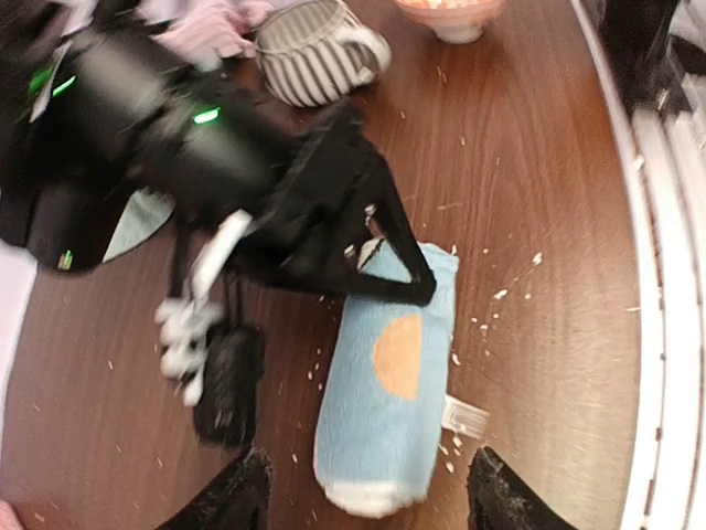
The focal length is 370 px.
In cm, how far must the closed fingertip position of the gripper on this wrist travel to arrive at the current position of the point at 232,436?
6.6

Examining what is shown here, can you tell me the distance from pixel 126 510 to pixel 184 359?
249 mm

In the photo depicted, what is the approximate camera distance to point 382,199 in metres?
0.166

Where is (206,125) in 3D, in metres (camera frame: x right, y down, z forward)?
(-0.057, -0.055, 0.121)

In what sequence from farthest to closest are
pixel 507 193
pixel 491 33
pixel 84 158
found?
pixel 491 33
pixel 507 193
pixel 84 158

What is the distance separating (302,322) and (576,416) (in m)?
0.180

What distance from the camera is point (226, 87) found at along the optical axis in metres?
0.131

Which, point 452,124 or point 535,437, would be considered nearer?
point 535,437

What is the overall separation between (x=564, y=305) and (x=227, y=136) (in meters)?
0.195

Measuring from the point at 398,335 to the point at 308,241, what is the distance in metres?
0.068

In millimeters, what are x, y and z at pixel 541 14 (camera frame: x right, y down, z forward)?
(183, -267, 286)

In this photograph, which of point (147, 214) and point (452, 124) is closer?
point (452, 124)

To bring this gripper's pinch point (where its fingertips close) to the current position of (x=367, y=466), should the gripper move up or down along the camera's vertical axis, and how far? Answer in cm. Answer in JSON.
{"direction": "down", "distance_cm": 3.5}

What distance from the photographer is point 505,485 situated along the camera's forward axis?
0.070 m

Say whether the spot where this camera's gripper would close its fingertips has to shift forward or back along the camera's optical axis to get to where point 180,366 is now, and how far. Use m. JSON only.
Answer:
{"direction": "forward", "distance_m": 0.026}

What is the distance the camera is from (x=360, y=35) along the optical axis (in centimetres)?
24.3

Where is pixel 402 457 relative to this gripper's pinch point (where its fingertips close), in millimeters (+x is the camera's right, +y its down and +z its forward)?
(17, 31, 65)

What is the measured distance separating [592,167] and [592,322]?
0.364 ft

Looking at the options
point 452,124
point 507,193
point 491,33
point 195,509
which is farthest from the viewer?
point 491,33

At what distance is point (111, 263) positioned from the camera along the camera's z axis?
0.340 m

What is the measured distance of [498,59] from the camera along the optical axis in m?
0.278

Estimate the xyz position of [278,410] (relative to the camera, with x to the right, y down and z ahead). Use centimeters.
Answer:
(-5.5, 8.7, 22.7)

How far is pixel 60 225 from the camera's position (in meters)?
0.132

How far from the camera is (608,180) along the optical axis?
0.211 meters

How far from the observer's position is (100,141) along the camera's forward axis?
115 mm

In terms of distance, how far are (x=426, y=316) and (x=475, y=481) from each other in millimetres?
110

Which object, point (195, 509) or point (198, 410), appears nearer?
point (195, 509)
